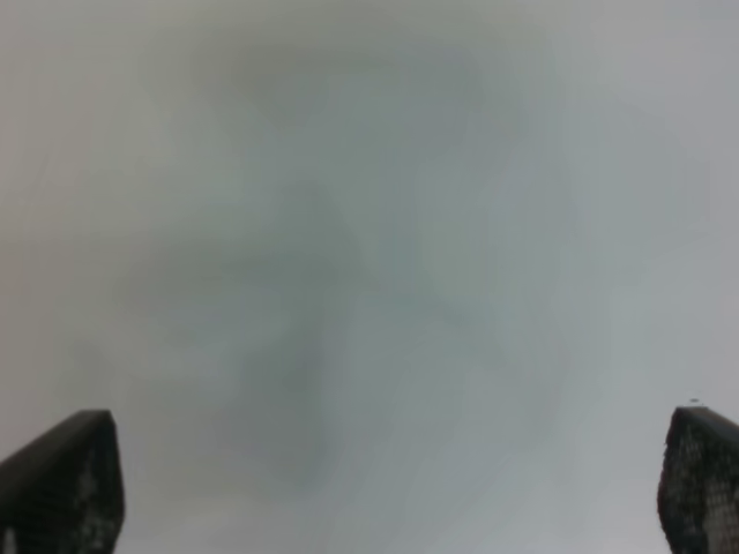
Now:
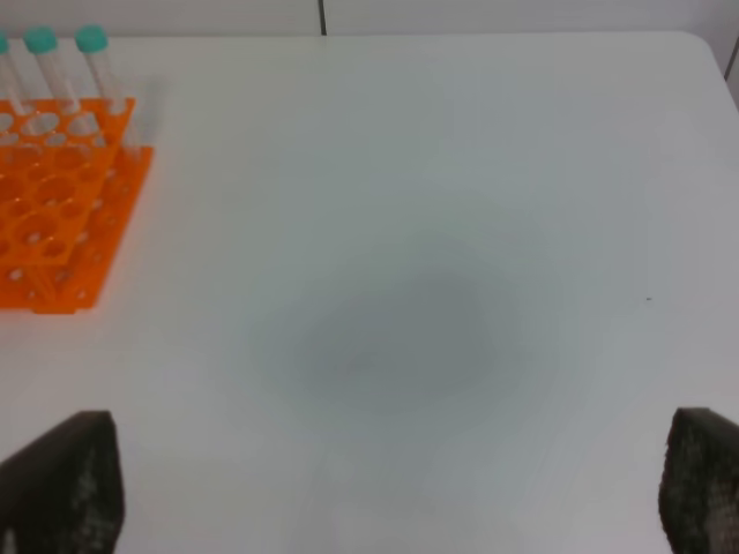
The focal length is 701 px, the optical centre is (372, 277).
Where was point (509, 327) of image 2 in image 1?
[508, 453]
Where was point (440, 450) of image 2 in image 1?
out of view
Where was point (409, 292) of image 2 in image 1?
[366, 381]
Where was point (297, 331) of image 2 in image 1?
[193, 450]
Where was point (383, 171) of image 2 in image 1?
[339, 132]
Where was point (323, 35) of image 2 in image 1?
out of view
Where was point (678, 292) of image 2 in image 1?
out of view
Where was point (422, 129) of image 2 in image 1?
[404, 46]
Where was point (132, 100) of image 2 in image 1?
out of view
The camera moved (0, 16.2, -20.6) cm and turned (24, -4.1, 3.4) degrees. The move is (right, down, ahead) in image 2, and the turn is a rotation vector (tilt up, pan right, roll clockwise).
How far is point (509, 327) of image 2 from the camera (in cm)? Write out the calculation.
Same point in image 1: (508, 453)
Lens distortion: small
Corrected for the turn = (508, 453) rotated by (-24, 4.1, -3.4) degrees = (623, 821)
Shift in y = 821 − 327 = 494 px
Pixels from centre = 821 − 277 = 544 px
Depth = (focal length × move down − pixels from centre × move ahead) ÷ shift = (701 × 16.2 − 544 × (-20.6)) ÷ 494 = (11356.2 − (-11206.4)) ÷ 494 = 22562.6 ÷ 494 = 45.7 cm
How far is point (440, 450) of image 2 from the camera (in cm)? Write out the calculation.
Same point in image 1: out of view, so can't triangulate
Depth ≈ 40.2 cm
